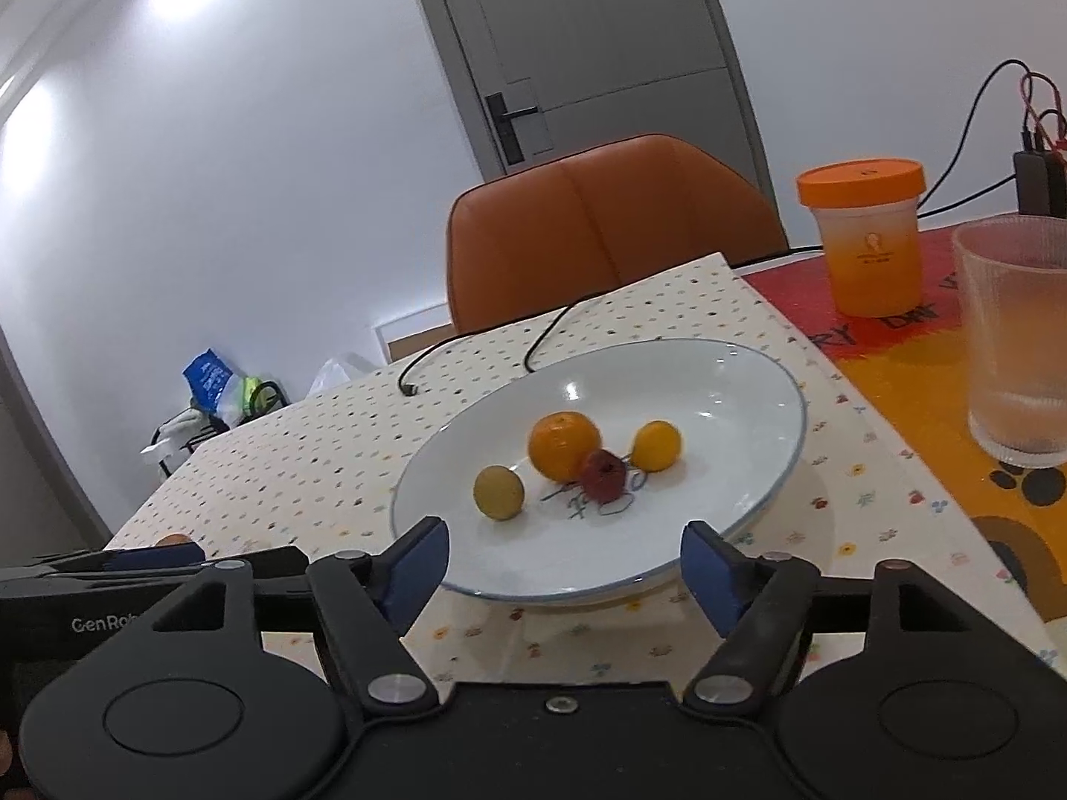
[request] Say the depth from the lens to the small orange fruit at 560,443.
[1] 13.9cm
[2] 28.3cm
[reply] 2
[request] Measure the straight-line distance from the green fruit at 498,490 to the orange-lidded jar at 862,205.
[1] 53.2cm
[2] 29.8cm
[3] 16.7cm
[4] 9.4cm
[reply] 2
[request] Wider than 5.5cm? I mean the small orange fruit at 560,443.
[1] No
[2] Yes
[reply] 1
